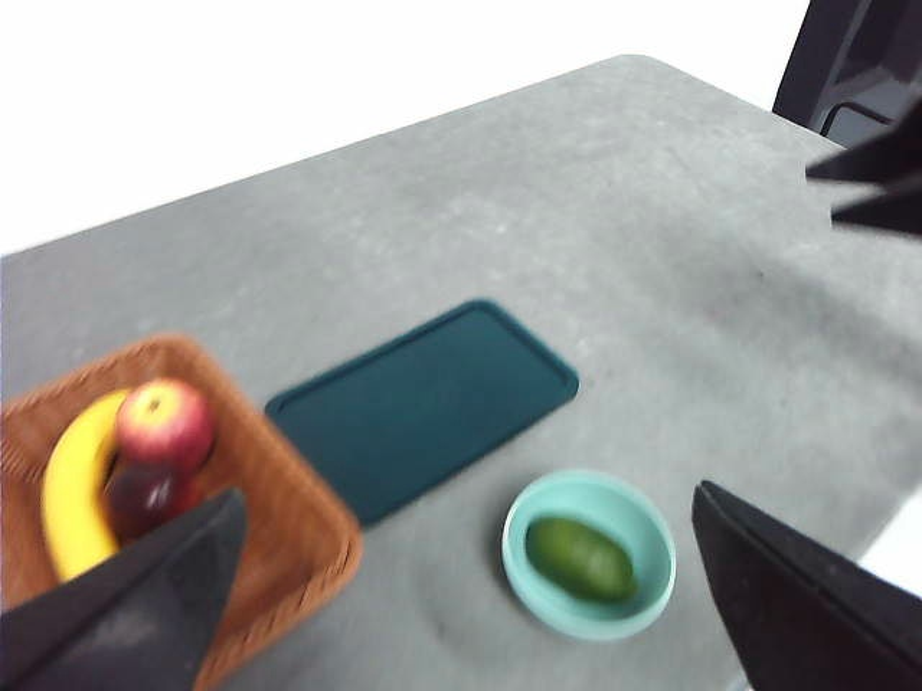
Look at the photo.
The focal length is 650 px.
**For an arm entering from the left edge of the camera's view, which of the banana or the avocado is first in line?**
the banana

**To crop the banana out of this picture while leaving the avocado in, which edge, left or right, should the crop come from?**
left

